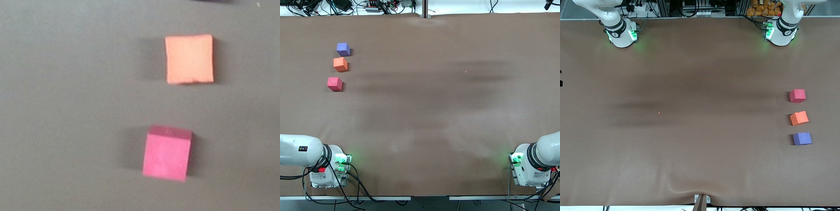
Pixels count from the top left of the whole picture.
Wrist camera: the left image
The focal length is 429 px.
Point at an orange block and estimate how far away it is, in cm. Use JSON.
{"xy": [191, 59], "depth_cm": 56.0}
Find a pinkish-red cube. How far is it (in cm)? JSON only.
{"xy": [169, 153], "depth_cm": 58.7}
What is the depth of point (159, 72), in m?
0.621
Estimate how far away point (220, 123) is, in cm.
63.6
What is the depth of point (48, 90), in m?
0.623
